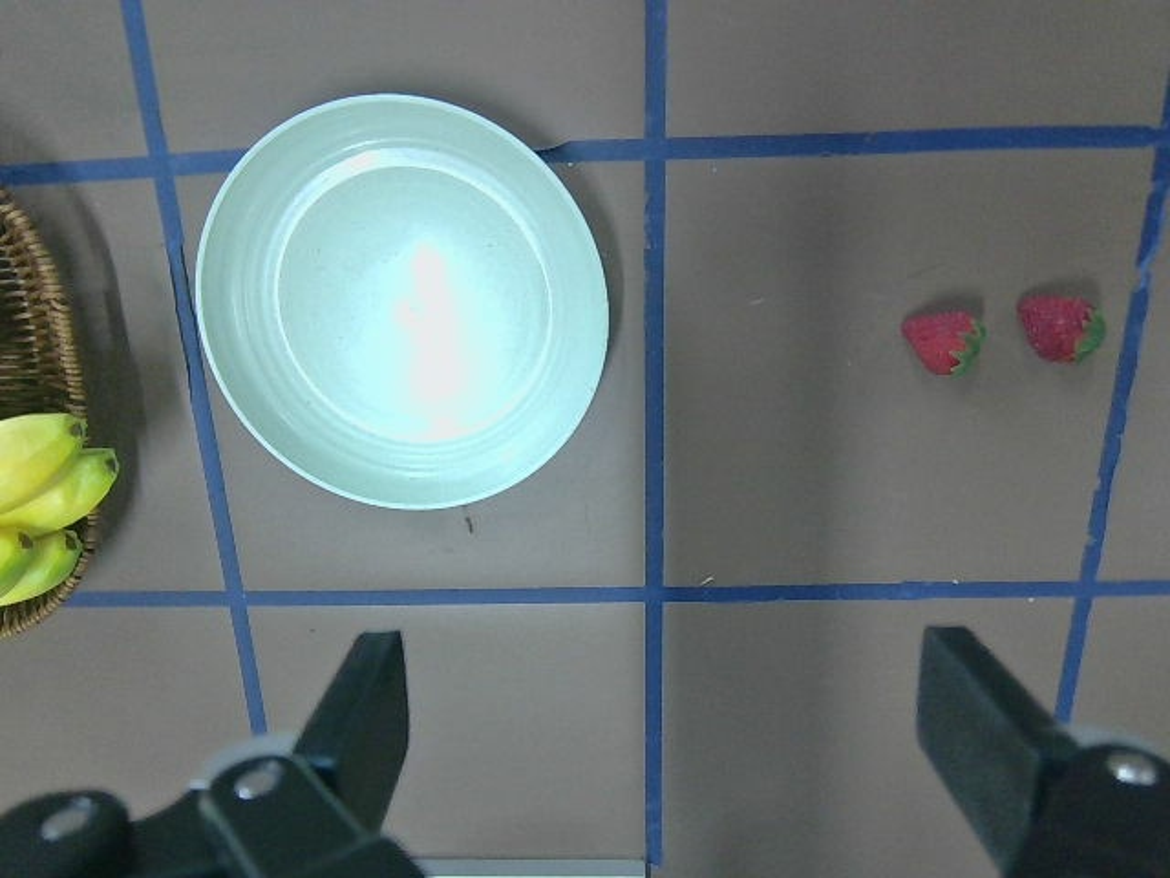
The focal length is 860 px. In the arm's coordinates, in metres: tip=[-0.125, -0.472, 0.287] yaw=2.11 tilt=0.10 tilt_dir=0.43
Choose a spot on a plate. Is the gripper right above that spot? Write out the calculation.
Plate: at (404, 310)
Spot straight below the gripper: (640, 340)
Error right in the picture ≈ -0.117 m
Error up in the picture ≈ 0.019 m
Picture right, in the arm's axes = (cos(yaw), sin(yaw)) = (cos(2.11), sin(2.11)) = (-0.513, 0.858)
Picture up, in the arm's axes = (-sin(yaw), cos(yaw)) = (-0.858, -0.513)
Move = error right · picture right + error up · picture up = -0.117 · (-0.513, 0.858) + 0.019 · (-0.858, -0.513) = (0.044, -0.110) m
New position = tip + move = (-0.125, -0.472) + (0.044, -0.110) = (-0.081, -0.582) m
Length of the move = √(0.044² + (-0.110)²) = 0.118 m
Lined up (within 0.02 m)? 0.118 ≥ 0.02, so no
